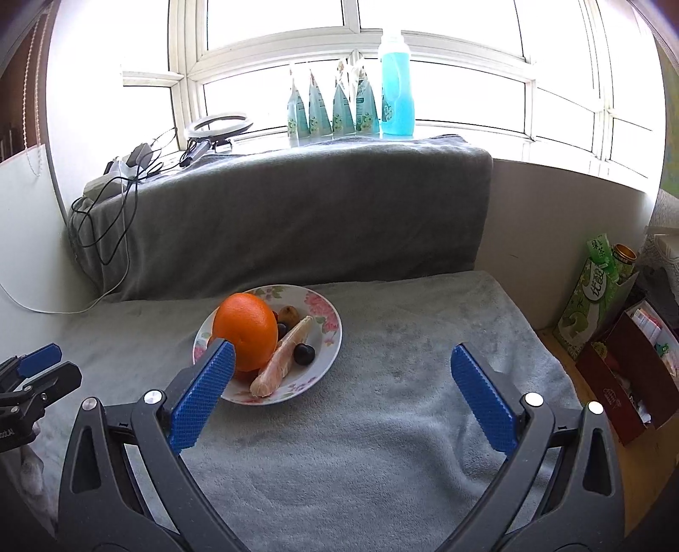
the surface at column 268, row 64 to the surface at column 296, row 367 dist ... 1090 mm.
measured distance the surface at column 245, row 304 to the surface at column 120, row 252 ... 368 mm.
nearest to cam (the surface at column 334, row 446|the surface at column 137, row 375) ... The surface at column 334, row 446.
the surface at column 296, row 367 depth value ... 269 mm.
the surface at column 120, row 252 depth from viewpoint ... 368 mm.
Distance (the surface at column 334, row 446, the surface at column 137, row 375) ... 278 mm.
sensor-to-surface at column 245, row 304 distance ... 227 mm.
